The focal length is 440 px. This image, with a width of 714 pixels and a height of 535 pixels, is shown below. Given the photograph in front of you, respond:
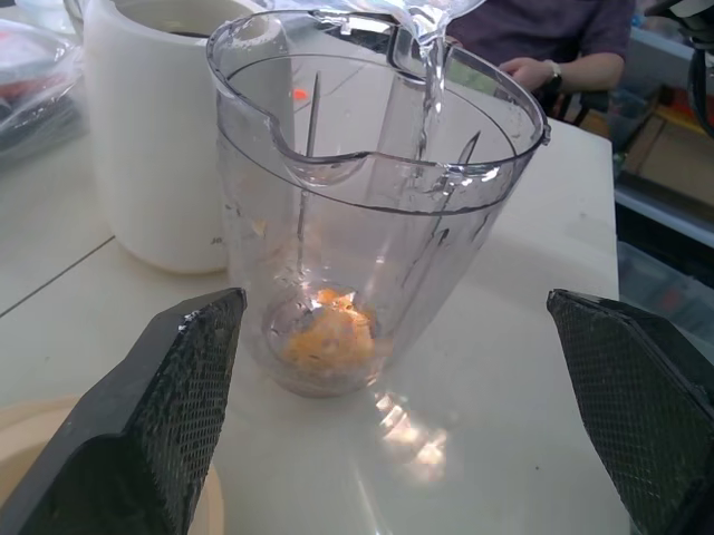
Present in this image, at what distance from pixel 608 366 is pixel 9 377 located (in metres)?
0.281

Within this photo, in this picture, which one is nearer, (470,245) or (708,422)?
(708,422)

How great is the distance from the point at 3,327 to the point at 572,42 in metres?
1.158

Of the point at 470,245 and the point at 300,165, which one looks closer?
the point at 300,165

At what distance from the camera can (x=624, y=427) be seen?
74mm

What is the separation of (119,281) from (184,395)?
259mm

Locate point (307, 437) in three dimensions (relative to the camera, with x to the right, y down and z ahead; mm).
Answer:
(-28, 95, 248)

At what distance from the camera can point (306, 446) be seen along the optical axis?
0.244 m

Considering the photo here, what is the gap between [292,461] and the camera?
0.236 metres

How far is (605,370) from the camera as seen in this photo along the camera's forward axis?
79mm

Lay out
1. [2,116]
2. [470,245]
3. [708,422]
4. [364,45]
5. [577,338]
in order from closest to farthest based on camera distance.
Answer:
[708,422], [577,338], [470,245], [364,45], [2,116]

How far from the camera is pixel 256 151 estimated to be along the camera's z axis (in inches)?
5.12

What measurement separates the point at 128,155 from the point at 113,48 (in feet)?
0.178

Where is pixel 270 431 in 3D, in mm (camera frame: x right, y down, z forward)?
(-48, 91, 245)

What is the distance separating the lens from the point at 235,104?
0.418ft

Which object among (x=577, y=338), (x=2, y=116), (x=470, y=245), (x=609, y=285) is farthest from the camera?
(x=609, y=285)

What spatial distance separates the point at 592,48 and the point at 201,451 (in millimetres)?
1183

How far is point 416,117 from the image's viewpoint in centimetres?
22.3

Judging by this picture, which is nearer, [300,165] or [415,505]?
[300,165]

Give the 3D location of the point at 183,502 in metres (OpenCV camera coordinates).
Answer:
(-0.027, 0.036, 0.067)

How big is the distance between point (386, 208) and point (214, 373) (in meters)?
0.072

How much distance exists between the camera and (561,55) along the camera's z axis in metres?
1.000

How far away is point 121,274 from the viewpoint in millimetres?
294
